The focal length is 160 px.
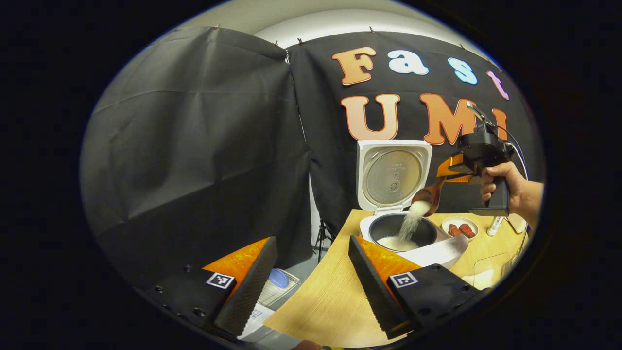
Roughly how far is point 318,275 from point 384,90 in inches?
38.99

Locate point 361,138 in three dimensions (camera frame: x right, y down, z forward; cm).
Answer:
(29.2, -25.0, 82.5)

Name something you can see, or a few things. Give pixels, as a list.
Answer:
- wooden spoon [428, 194]
- white rice cooker [440, 249]

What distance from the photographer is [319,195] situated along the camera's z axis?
43.79 inches

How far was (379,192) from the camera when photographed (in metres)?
0.453

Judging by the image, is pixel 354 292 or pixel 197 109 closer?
pixel 354 292

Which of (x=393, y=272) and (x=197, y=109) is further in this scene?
(x=197, y=109)

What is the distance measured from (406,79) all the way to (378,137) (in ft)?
1.397

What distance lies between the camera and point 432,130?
56.0cm

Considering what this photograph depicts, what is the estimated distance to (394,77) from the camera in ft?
1.891

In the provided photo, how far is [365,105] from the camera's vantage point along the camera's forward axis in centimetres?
74.0

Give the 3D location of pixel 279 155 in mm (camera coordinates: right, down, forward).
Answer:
(-160, -130, 801)

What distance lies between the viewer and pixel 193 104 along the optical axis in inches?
14.77

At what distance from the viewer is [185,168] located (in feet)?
1.245

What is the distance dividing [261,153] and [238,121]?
0.201 m

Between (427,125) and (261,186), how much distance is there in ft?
2.921

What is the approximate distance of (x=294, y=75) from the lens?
0.861 meters

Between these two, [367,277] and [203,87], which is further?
[203,87]
